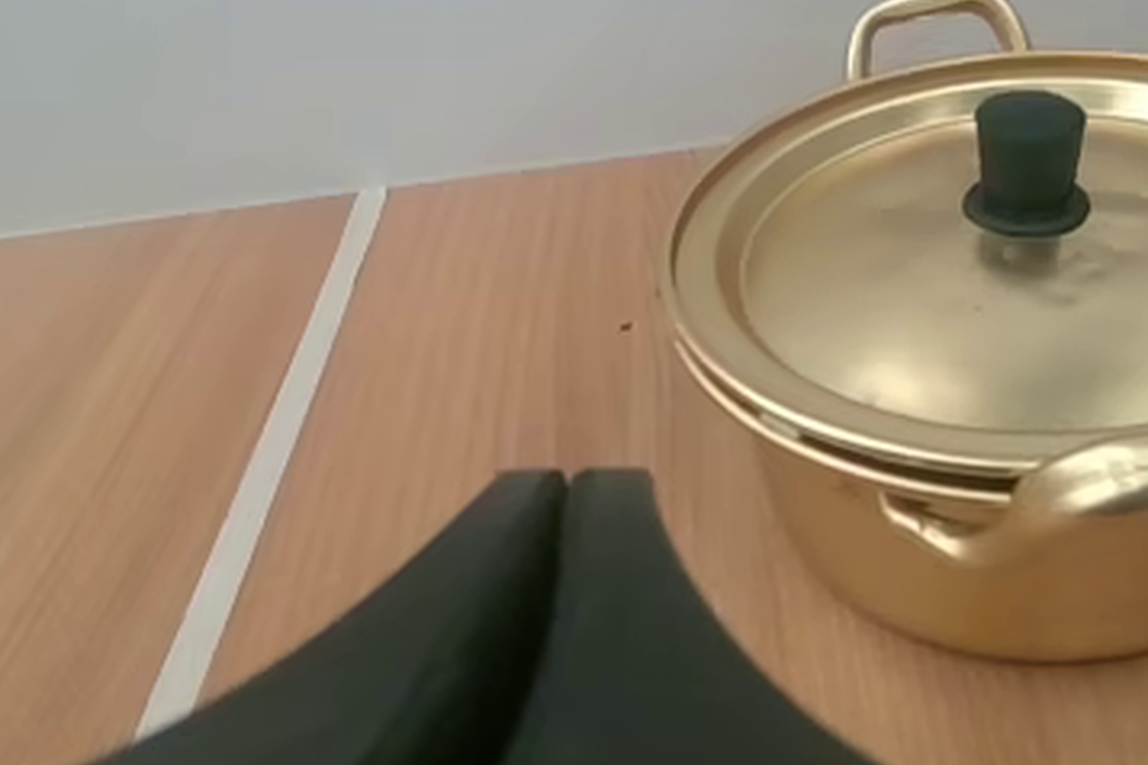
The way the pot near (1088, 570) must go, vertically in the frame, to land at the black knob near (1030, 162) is up.
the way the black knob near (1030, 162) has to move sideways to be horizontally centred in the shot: left.
